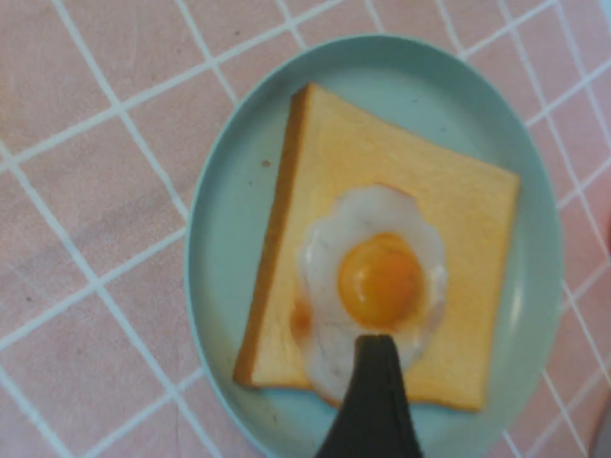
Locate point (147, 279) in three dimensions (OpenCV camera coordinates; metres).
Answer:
(-0.056, 0.018, 0.202)

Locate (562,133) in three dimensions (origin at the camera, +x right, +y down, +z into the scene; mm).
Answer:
(139, -51, 317)

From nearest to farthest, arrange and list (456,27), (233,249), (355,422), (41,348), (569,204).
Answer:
(355,422) → (41,348) → (233,249) → (456,27) → (569,204)

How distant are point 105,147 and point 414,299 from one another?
0.418 feet

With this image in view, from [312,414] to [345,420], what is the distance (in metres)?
0.147

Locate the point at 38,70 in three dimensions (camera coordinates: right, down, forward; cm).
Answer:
(-8.7, -5.2, 18.8)

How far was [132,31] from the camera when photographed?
0.667 ft

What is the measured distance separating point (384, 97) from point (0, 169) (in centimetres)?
15.4

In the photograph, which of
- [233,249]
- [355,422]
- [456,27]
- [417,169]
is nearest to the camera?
[355,422]

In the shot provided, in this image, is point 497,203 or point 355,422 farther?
point 497,203

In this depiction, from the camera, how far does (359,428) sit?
0.281ft

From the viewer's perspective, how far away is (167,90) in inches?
8.22

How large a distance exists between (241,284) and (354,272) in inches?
1.68

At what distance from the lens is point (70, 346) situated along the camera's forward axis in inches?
7.44

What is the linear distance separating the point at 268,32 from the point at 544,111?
163 mm

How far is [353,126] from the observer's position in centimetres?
22.4

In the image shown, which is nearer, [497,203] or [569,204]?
[497,203]

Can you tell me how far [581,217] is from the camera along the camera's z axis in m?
0.321

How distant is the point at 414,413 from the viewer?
25.1 cm

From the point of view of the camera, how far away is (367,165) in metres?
0.226

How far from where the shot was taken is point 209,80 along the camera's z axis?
0.217 m

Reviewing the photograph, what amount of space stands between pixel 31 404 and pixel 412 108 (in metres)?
0.192

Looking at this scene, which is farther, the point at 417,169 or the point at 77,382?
the point at 417,169
